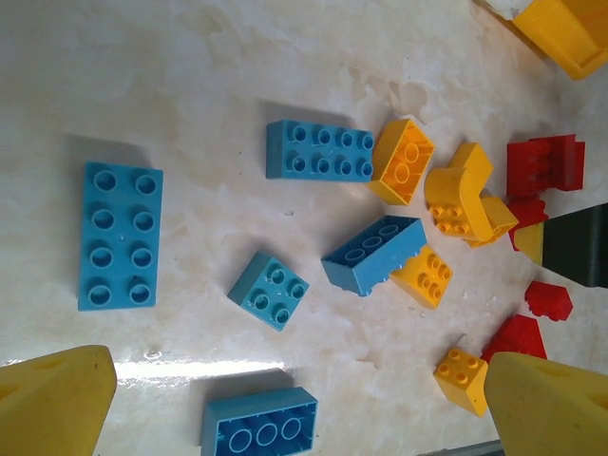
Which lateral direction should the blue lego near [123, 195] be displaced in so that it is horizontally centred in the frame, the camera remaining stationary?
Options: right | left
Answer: right
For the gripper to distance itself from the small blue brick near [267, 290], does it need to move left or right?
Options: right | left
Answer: right
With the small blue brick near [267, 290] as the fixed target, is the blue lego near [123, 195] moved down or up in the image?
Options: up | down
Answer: down
